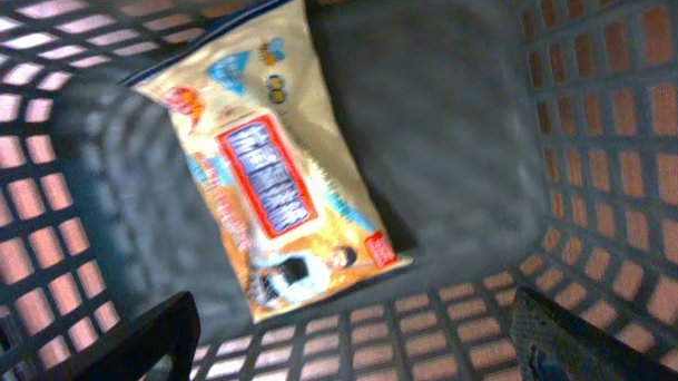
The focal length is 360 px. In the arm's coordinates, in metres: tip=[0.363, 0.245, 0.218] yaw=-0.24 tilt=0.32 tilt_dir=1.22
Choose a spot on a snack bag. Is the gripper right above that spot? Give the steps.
Snack bag: at (273, 192)
Going straight down, the gripper lands at: (347, 194)
Gap right in the image ~ -0.053 m
Gap up in the image ~ 0.002 m
Image right, in the arm's axes = (cos(yaw), sin(yaw)) = (cos(-0.24), sin(-0.24)) = (0.971, -0.238)
Image up, in the arm's axes = (-sin(yaw), cos(yaw)) = (0.238, 0.971)
Move = gap right * image right + gap up * image up = -0.053 * (0.971, -0.238) + 0.002 * (0.238, 0.971) = (-0.051, 0.015) m
New position = tip + move = (0.363, 0.245) + (-0.051, 0.015) = (0.312, 0.260) m
Length of the move = sqrt((-0.051)**2 + 0.015**2) = 0.053 m
Lined up (within 0.02 m)? 0.053 >= 0.02, so no
